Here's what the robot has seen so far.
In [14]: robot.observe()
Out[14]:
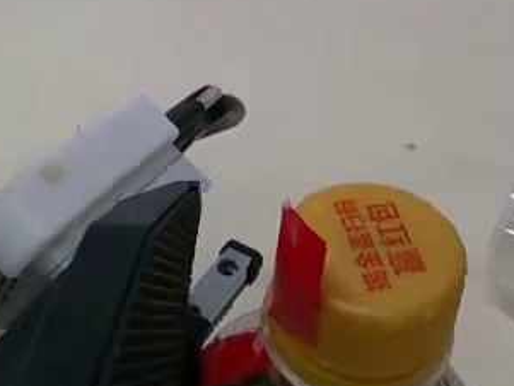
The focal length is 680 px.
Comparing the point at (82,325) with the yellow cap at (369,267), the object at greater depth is the yellow cap at (369,267).
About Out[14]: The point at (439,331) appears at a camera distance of 8.6 centimeters.
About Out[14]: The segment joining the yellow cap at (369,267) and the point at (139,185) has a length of 6.5 centimeters.
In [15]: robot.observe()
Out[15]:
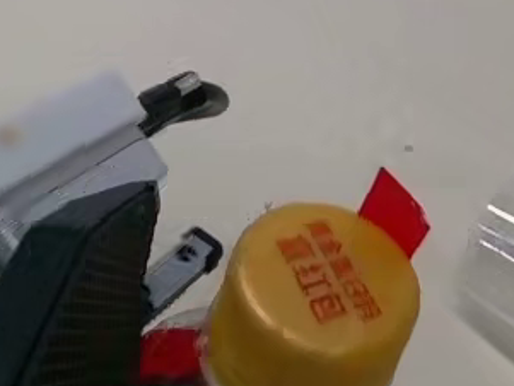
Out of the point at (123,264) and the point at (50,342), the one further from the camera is the point at (123,264).
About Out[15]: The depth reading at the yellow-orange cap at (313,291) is 9.3 centimeters.
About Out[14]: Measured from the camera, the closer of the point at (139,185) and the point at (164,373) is the point at (164,373).
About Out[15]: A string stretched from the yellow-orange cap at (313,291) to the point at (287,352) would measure 0.9 centimeters.
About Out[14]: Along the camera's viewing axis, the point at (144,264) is 7.5 centimeters out.
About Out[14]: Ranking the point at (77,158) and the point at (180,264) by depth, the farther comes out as the point at (77,158).
